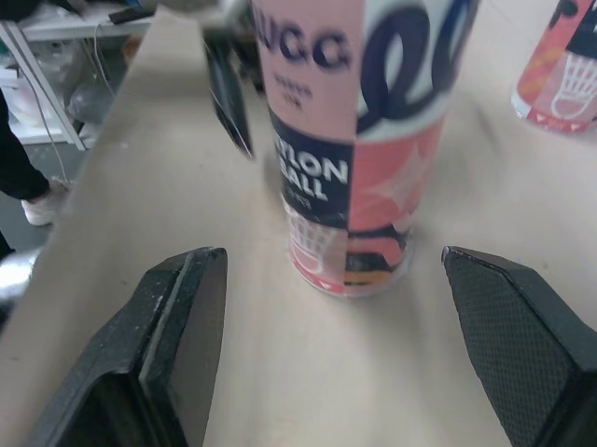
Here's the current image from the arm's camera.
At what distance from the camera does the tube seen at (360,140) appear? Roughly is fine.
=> About 11 cm.
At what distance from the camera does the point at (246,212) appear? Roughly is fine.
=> About 21 cm.
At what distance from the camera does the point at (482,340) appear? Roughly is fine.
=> About 8 cm.
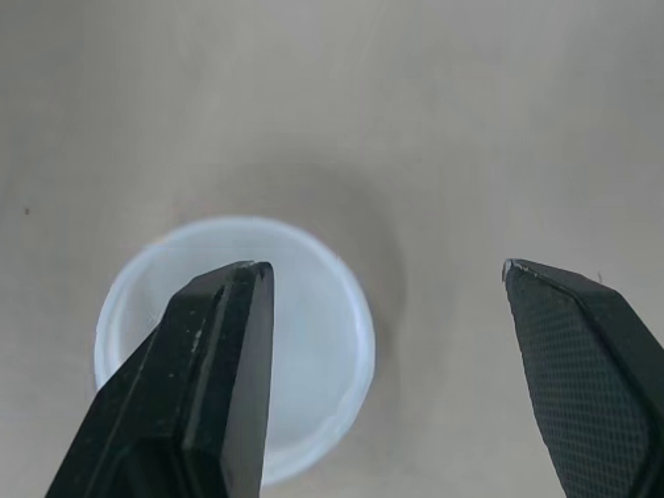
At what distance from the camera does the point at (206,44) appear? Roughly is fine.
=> About 13 cm.
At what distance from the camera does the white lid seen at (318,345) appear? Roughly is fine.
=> About 13 cm.
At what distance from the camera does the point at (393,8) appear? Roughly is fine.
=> About 13 cm.
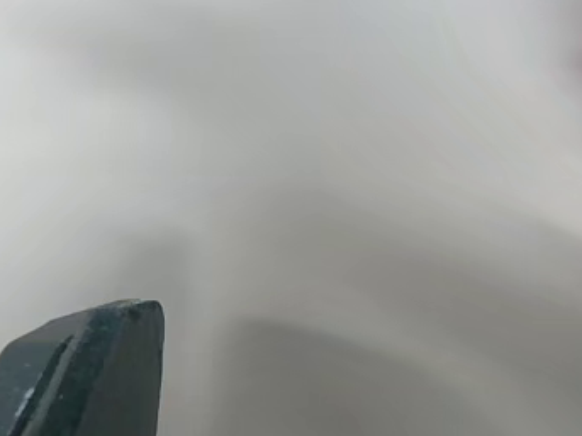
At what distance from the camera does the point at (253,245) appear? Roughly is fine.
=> About 11 cm.
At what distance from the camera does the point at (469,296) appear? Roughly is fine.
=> About 10 cm.
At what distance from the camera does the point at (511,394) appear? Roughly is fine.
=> About 9 cm.
